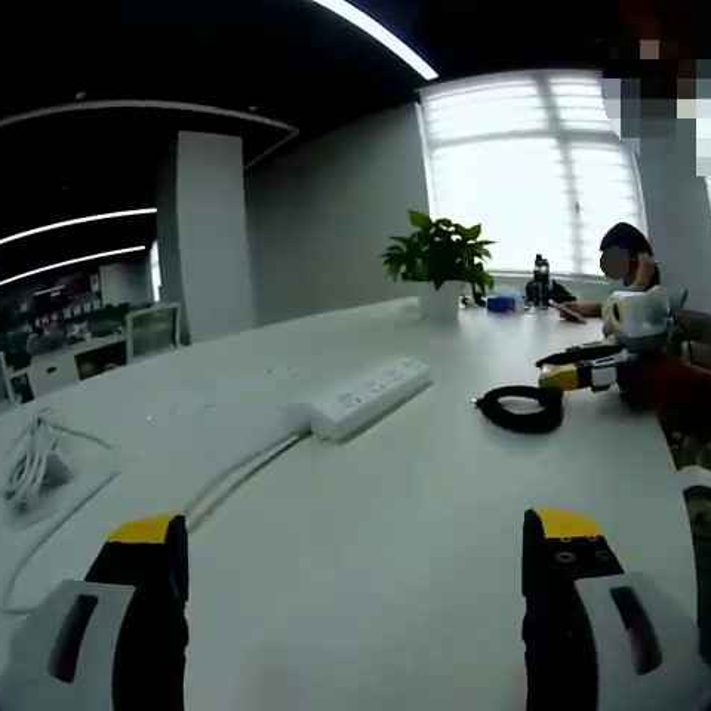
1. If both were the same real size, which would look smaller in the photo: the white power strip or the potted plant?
the potted plant
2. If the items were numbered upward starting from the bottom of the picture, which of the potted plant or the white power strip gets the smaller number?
the white power strip
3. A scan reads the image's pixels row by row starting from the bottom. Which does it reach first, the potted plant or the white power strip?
the white power strip
